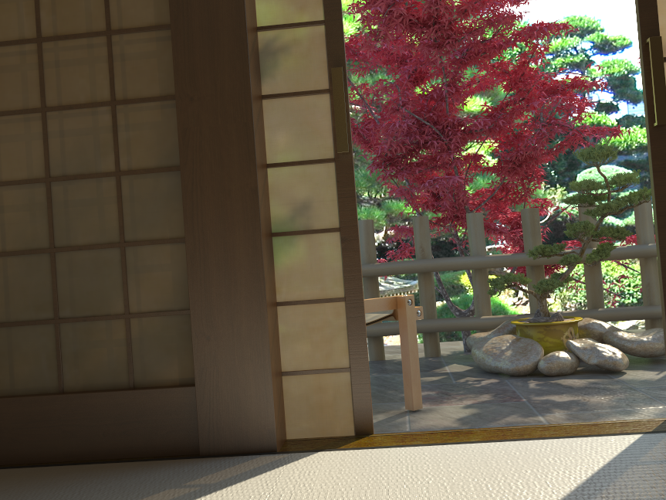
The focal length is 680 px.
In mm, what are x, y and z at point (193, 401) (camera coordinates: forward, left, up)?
(2326, 473, -512)

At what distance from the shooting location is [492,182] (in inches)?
221

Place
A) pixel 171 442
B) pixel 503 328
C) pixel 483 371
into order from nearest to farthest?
pixel 171 442 < pixel 483 371 < pixel 503 328

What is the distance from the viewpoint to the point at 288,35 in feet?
8.15

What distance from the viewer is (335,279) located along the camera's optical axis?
245 cm

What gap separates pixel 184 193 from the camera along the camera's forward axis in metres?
2.30

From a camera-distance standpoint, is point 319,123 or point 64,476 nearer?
point 64,476

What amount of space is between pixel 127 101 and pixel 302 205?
713 millimetres

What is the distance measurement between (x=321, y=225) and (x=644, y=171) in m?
6.94

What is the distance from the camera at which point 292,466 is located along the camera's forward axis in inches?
81.1

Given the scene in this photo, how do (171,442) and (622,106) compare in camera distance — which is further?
(622,106)

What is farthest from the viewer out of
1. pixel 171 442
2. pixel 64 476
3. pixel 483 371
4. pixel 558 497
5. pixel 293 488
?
pixel 483 371

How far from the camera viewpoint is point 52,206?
2.43 metres

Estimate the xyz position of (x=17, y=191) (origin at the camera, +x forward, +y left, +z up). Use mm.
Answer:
(2446, 1121, 208)

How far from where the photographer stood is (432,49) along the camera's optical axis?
503cm

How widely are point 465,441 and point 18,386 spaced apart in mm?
1565

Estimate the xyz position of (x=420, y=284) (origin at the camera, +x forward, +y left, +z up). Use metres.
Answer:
(4.98, -0.64, -0.25)

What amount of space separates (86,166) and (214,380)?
2.89ft

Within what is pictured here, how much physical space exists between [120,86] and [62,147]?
30cm

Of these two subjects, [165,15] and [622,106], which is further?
[622,106]

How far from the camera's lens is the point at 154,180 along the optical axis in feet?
7.88

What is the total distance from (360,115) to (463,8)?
382cm

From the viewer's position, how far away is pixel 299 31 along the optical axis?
2.48 meters
